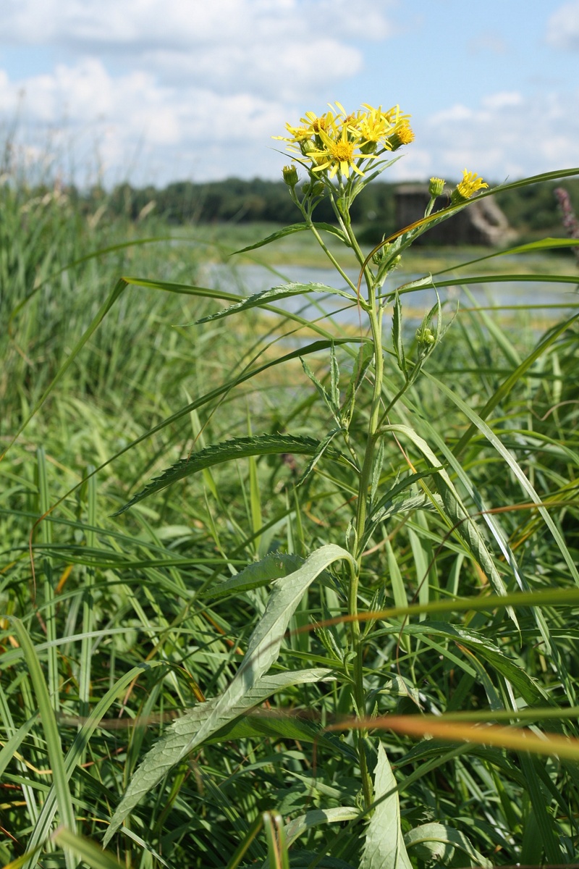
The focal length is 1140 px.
farther item, the lance-shaped leaf @ x=239, y=685 vs the upright plant stalk @ x=342, y=182 = upright plant stalk
the green grass blade @ x=48, y=729 physical width (millimetres) = 9
distance camera to the green grass blade @ x=48, y=729 (millimetres) = 694
